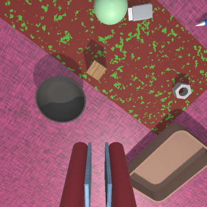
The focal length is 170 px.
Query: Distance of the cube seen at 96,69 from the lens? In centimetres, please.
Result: Roughly 33.0 centimetres from the viewpoint.
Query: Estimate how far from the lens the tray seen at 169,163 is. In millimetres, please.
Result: Estimated at 460 millimetres.
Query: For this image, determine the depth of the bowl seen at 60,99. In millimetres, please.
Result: About 379 millimetres from the camera.
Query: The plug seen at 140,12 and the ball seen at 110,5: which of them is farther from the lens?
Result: The plug is further.
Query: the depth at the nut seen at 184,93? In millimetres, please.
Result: It's roughly 380 millimetres from the lens.
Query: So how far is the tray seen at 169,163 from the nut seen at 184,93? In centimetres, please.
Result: Around 19.9 centimetres, point to point.
